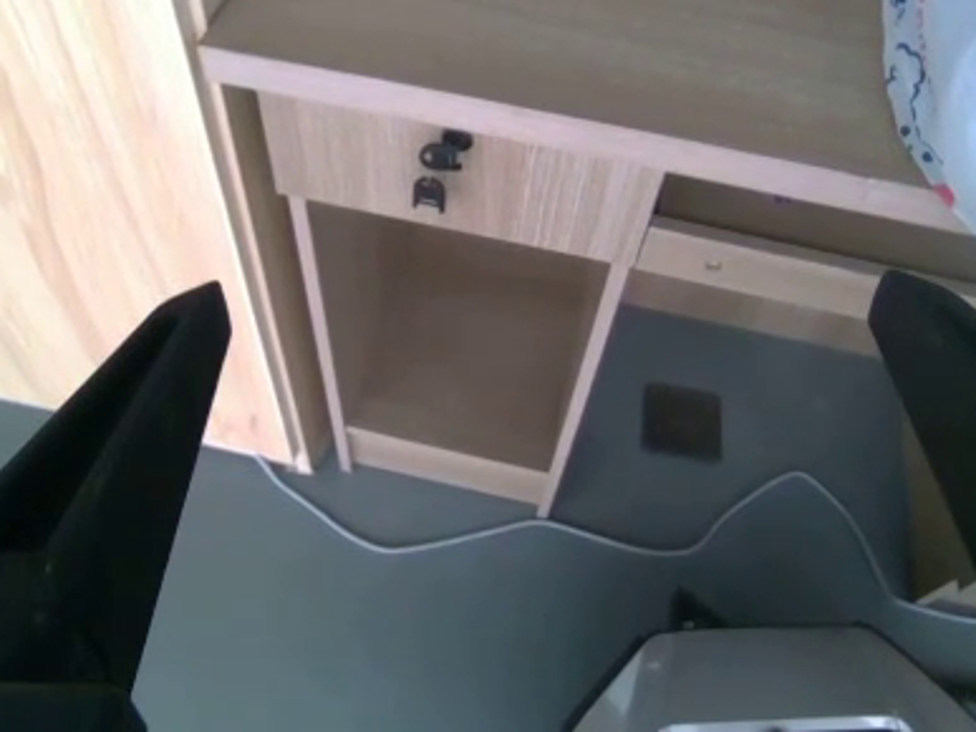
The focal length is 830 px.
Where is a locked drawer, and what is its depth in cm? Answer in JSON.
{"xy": [482, 185], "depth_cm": 58.8}
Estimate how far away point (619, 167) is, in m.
0.551
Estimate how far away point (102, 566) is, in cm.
9.1
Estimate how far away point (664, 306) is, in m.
1.278
